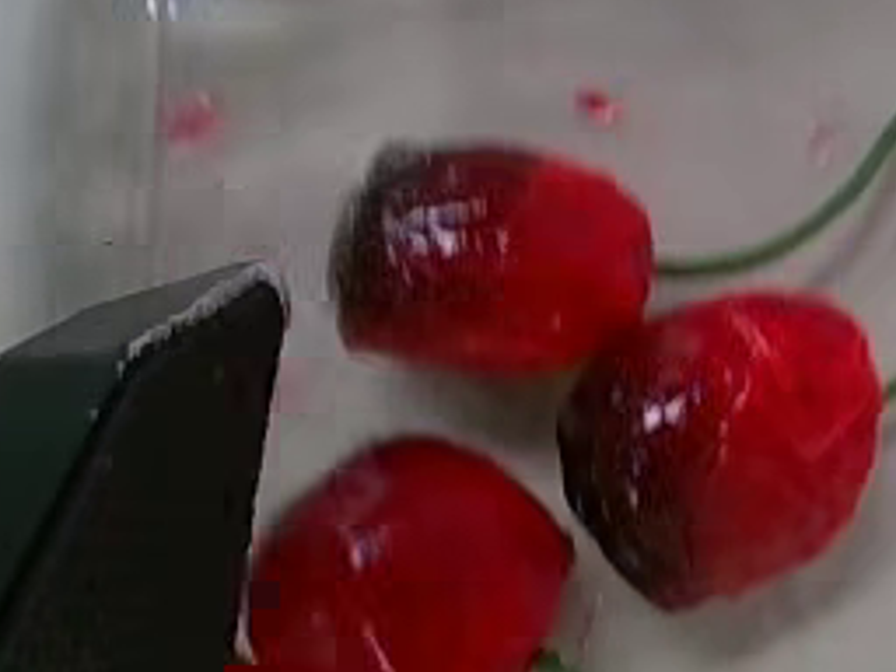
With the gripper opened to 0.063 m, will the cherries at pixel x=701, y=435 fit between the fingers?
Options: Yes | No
Yes
